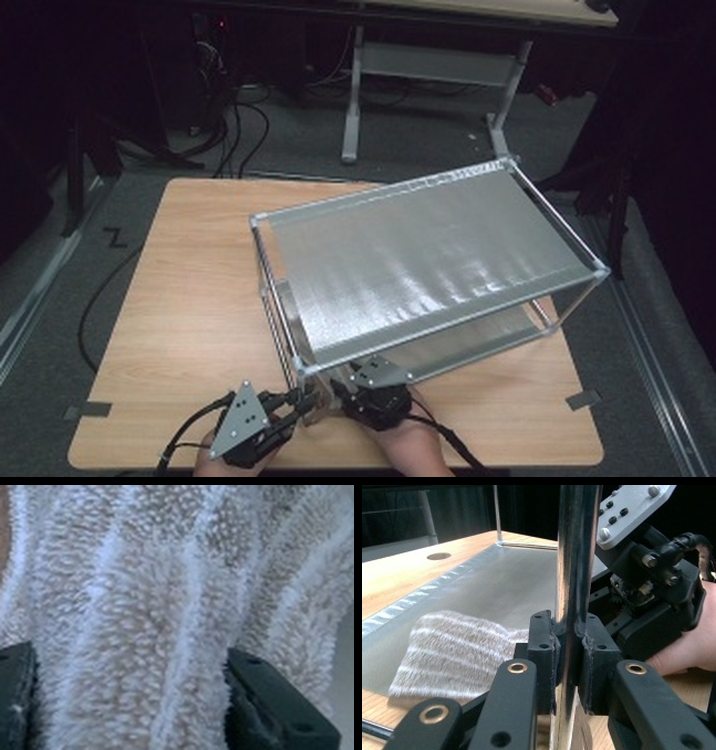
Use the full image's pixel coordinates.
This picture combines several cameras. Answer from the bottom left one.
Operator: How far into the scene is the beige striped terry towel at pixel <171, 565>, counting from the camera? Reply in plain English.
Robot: In this image, the depth of the beige striped terry towel at pixel <171, 565> is roughly 9.7cm.
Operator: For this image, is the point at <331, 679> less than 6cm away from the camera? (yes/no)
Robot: no
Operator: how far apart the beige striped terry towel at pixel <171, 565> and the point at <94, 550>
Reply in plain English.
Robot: As the crow flies, the beige striped terry towel at pixel <171, 565> to the point at <94, 550> is 1.4cm.
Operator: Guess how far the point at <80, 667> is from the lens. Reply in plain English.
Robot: The distance from the camera to the point at <80, 667> is 8.2cm.
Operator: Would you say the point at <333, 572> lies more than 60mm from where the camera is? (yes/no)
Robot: yes
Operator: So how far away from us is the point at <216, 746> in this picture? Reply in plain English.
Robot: The estimated depth of the point at <216, 746> from the camera is 8.1cm.
